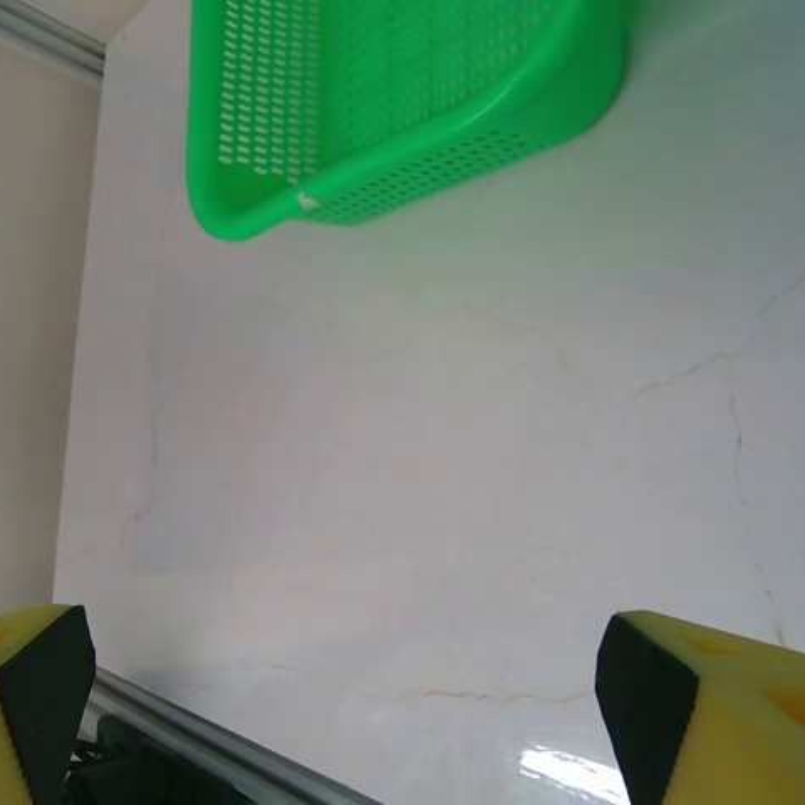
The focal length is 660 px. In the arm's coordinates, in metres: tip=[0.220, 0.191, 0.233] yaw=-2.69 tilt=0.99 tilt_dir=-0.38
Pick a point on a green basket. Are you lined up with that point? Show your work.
Green basket: pixel (341, 109)
Where the gripper would land, going straight down: (764, 579)
Gap right in the image: about -0.212 m
Gap up in the image: about 0.298 m
Image right, in the arm's axes = (cos(yaw), sin(yaw)) = (cos(-2.69), sin(-2.69)) = (-0.900, -0.436)
Image up, in the arm's axes = (-sin(yaw), cos(yaw)) = (0.436, -0.900)
Move = gap right * image right + gap up * image up = -0.212 * (-0.900, -0.436) + 0.298 * (0.436, -0.900) = (0.321, -0.176) m
Target = tip + move = (0.220, 0.191) + (0.321, -0.176) = (0.541, 0.015) m
Length of the move = sqrt(0.321^2 + (-0.176)^2) = 0.366 m
Lined up (within 0.02 m)? 0.366 >= 0.02, so no
